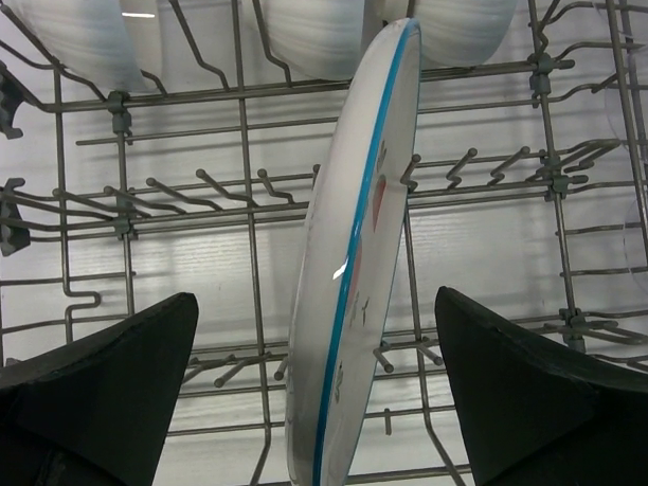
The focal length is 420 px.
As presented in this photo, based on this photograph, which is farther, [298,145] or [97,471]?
[298,145]

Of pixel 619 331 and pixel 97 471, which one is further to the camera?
pixel 619 331

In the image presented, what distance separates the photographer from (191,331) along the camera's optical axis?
0.465 ft

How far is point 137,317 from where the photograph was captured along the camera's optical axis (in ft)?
0.378

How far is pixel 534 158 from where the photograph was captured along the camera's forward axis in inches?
12.39

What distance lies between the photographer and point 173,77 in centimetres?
32.7

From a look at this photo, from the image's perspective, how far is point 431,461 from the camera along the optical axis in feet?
1.044

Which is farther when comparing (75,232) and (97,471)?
(75,232)

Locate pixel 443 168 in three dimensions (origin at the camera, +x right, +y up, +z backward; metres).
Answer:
(0.092, 0.057, -0.321)

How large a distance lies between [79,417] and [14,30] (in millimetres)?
384

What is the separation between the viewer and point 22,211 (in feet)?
1.084

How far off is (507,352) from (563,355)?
0.011 metres

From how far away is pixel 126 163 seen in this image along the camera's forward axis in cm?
33.2

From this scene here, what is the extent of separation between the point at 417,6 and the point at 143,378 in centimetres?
22.7

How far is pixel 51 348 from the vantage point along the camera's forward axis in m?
0.324

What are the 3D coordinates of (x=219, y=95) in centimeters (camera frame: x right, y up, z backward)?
(-7.6, 10.8, -30.7)

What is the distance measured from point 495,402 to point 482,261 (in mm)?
242

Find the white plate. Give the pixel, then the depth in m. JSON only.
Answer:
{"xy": [349, 274], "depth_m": 0.099}
